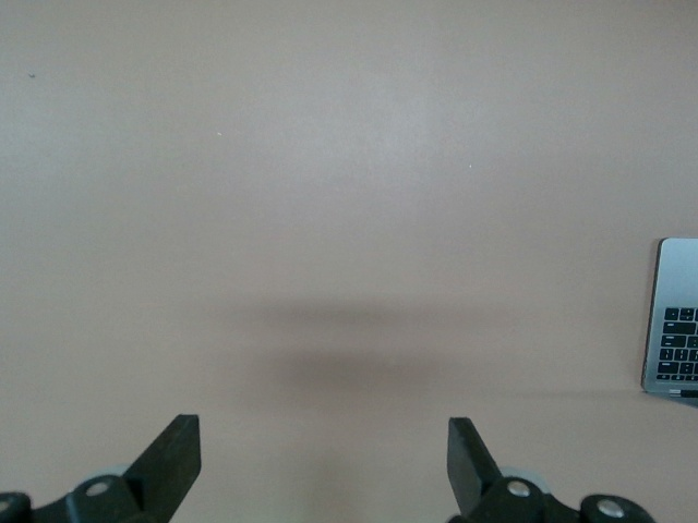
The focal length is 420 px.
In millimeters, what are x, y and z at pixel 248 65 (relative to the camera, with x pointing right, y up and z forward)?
(-134, 257, 538)

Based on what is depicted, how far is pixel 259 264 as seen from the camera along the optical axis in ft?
1.882

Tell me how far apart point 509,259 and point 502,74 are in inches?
9.25

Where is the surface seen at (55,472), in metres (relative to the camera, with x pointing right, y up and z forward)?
(-0.448, -0.311, 0.632)

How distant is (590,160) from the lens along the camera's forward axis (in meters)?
0.536

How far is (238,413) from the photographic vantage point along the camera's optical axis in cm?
60.4

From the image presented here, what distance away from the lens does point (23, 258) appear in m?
0.588

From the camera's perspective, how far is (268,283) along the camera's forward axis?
0.576 meters

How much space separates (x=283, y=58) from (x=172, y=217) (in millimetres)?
254

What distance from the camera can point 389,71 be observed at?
20.93 inches

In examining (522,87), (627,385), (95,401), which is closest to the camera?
(522,87)

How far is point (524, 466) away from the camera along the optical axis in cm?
59.5

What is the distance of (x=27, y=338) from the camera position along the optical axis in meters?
0.605

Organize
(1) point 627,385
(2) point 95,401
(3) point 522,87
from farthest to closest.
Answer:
(2) point 95,401 → (1) point 627,385 → (3) point 522,87

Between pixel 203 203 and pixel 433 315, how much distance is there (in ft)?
1.130

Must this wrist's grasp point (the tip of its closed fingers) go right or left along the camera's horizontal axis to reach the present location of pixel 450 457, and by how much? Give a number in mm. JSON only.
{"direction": "right", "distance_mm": 45}

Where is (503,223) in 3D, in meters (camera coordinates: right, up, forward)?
(0.197, 0.056, 0.552)

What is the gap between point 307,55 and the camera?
1.750 feet

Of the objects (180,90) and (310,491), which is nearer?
(180,90)

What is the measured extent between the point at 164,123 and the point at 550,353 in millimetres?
602

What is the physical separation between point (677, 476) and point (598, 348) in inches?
8.69

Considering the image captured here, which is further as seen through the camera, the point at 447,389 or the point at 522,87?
the point at 447,389

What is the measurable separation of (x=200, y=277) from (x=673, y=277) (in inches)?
24.75

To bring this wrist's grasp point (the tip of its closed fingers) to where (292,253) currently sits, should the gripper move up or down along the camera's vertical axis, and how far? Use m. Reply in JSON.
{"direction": "up", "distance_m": 0.080}

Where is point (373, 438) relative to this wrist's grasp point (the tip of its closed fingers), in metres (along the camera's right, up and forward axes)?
(0.040, -0.183, 0.436)

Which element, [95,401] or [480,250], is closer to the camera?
[480,250]

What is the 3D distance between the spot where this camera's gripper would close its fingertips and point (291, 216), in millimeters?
425
